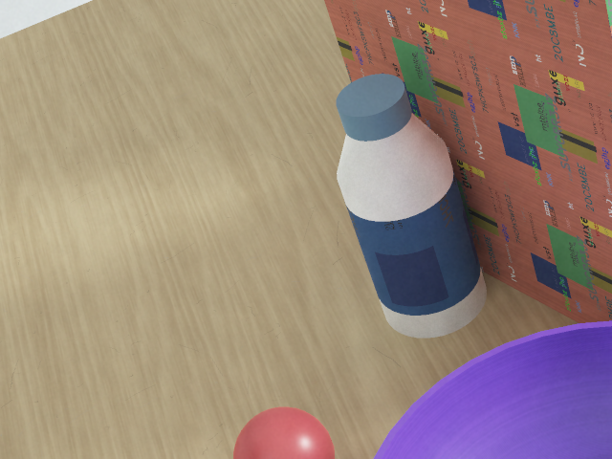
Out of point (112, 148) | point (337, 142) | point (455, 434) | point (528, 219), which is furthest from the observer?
point (112, 148)

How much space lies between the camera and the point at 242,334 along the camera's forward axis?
0.677 meters

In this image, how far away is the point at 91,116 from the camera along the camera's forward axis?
0.876 m

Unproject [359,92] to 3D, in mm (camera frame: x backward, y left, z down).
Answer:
(-586, -23, -58)

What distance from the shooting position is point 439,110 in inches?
23.62

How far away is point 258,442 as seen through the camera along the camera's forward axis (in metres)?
0.561

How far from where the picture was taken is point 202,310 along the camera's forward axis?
2.296ft

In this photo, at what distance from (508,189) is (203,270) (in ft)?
0.642

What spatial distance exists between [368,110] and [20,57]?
1.495ft

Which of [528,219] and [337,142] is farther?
[337,142]

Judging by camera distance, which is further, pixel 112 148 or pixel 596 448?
pixel 112 148

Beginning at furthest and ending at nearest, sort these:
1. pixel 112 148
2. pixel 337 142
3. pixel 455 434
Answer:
pixel 112 148 → pixel 337 142 → pixel 455 434

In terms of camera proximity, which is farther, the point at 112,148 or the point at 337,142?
the point at 112,148

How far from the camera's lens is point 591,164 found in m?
0.533

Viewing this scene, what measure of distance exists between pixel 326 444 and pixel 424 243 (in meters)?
0.099

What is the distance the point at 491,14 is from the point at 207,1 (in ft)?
1.477

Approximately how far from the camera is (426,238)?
60.1 centimetres

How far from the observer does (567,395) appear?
0.553 meters

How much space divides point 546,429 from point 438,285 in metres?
0.093

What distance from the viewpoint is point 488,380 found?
550mm

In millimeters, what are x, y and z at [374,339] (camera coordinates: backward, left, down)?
(-648, -32, 52)

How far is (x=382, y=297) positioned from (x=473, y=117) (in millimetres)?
103

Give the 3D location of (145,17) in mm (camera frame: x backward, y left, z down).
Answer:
(-955, 111, -147)
